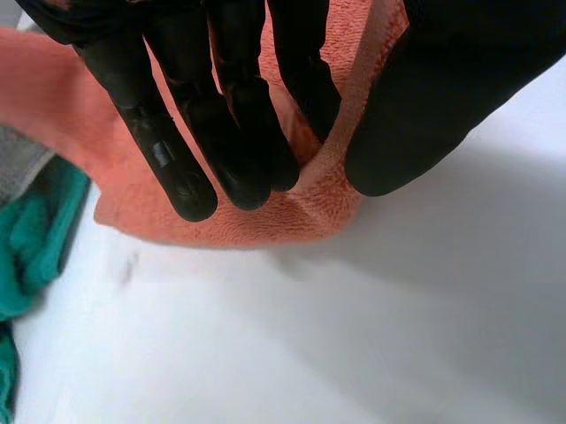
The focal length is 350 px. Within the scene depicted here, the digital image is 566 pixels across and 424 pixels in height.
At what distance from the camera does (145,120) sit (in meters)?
0.119

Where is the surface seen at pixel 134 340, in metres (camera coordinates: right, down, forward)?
(-0.099, 0.084, 0.229)

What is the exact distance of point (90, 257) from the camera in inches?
11.16

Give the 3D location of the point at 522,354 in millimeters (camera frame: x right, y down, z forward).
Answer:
(85, 50, 123)

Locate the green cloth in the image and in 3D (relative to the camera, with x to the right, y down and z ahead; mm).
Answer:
[35, 239], at (-211, 21, 293)

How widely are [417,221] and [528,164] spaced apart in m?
0.046

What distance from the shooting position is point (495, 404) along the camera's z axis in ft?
0.403

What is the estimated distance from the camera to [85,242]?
0.292 metres

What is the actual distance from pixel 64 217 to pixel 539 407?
1.122 ft

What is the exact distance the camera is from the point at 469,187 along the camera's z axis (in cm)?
14.3

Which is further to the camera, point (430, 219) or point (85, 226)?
point (85, 226)

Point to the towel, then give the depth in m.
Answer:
(221, 224), 0.197 m

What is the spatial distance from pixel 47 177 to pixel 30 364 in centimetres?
16.6

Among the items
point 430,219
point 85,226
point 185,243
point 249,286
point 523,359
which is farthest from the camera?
point 85,226

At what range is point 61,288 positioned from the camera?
0.299m

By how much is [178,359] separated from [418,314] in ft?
0.461

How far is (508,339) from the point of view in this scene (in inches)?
4.93

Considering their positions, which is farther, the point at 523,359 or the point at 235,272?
the point at 235,272

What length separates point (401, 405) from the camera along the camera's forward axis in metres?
0.136
